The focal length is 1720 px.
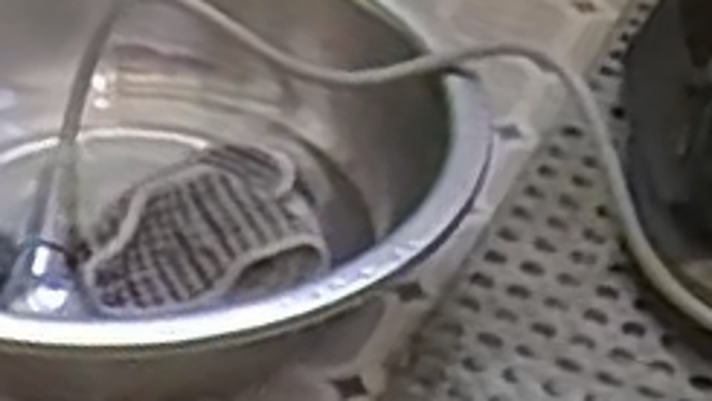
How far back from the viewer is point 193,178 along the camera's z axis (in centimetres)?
86.6

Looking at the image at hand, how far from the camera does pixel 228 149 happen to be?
89.9cm

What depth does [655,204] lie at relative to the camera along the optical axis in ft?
2.794

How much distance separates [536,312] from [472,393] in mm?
71

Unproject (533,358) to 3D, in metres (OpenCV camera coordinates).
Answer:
(0.083, 0.074, 0.801)

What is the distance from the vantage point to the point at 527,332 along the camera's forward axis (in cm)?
81.9

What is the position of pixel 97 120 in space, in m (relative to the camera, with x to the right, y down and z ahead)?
(-0.136, -0.042, 0.931)

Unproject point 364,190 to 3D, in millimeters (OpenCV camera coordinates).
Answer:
(5, -5, 902)

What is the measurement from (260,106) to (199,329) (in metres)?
0.254

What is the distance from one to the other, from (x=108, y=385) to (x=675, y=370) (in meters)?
0.261

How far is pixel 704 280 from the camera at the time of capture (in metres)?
0.796

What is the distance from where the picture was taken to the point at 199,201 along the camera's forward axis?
0.845 metres

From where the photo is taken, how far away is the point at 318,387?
78.4cm

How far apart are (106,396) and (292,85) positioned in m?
0.211

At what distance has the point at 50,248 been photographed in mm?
796

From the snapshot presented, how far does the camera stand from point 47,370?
2.515 ft
